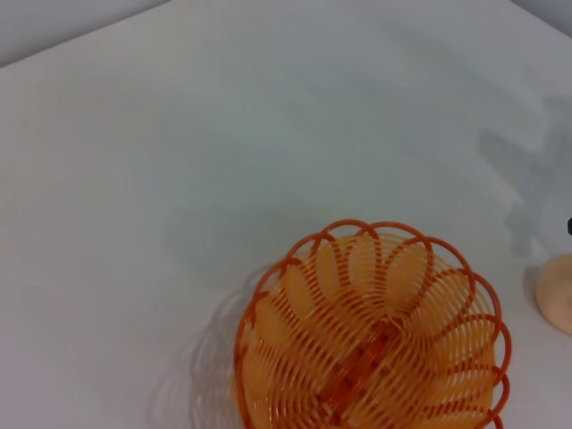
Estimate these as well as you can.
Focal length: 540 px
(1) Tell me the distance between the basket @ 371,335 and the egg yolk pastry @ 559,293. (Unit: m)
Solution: 0.168 m
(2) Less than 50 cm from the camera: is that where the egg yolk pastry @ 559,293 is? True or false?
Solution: True
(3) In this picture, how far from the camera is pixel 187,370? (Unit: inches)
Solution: 11.3 in or so.
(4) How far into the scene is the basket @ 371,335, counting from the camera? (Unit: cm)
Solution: Maybe 31.1 cm.
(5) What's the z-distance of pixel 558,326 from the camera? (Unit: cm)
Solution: It's 38.9 cm away.
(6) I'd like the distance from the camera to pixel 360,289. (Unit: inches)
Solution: Depth: 12.9 in.
